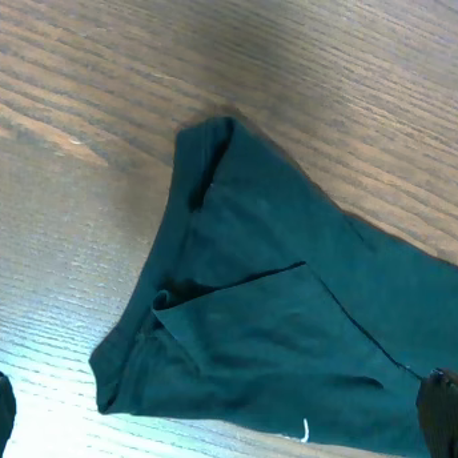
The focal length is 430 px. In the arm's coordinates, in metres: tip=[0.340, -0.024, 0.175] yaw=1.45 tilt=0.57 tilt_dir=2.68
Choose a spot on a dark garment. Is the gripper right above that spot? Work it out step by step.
Dark garment: pixel (292, 318)
Where the gripper would land: (156, 316)
Gap right in the picture ≈ 0.091 m
Gap up in the picture ≈ -0.003 m
Picture right, in the arm's axes = (cos(yaw), sin(yaw)) = (cos(1.45), sin(1.45)) = (0.121, 0.993)
Picture up, in the arm's axes = (-sin(yaw), cos(yaw)) = (-0.993, 0.121)
Move = gap right · picture right + gap up · picture up = 0.091 · (0.121, 0.993) + (-0.003) · (-0.993, 0.121) = (0.014, 0.090) m
Goal = tip + move = (0.340, -0.024) + (0.014, 0.090) = (0.354, 0.066) m
Distance to move = √(0.014² + 0.090²) = 0.091 m
Lined up (within 0.02 m)? 0.091 ≥ 0.02, so no
